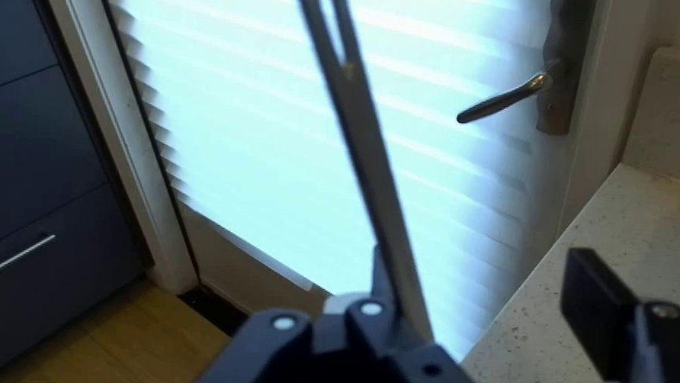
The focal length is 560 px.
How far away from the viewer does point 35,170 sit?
4.166 ft

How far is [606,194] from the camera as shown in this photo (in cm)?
44.1

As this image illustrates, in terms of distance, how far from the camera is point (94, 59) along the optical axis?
4.017 feet

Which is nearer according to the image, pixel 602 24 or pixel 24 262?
pixel 602 24

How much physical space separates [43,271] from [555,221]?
1212 millimetres

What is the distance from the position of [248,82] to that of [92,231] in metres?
0.733

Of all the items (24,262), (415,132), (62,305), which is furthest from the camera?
(62,305)

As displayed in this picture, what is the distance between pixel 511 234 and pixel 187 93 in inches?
27.45

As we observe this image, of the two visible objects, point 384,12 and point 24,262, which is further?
point 24,262

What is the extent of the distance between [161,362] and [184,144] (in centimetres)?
58.2

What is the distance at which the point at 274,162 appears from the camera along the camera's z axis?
1009mm

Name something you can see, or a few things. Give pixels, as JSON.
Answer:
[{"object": "handle", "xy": [375, 167]}]

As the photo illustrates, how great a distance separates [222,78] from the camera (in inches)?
39.05

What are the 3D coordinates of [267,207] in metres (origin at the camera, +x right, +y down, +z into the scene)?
(-0.140, 0.031, 1.109)

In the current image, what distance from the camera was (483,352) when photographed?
33.5 cm

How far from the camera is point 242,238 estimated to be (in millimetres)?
1267

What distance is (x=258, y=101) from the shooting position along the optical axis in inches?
37.27

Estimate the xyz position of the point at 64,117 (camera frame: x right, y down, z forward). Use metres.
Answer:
(-0.602, -0.162, 1.282)
